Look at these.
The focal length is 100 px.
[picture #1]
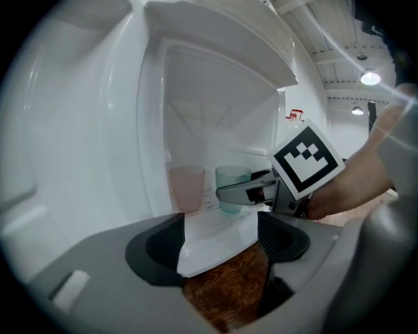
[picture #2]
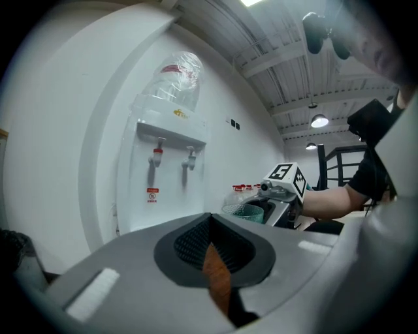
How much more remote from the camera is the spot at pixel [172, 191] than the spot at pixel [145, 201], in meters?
Around 0.064 m

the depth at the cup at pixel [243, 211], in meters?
Around 0.187 m

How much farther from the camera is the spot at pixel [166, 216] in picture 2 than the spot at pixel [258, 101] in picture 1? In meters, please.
0.073 m

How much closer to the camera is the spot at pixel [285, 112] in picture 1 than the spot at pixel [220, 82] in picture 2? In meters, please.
1.046 m

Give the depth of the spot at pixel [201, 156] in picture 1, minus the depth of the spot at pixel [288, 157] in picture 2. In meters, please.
-4.428 m

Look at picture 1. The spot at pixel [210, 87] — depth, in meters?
Around 0.232 m

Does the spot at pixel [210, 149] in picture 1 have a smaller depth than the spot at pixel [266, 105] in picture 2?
Yes

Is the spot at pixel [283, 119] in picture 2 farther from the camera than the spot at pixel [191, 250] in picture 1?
Yes

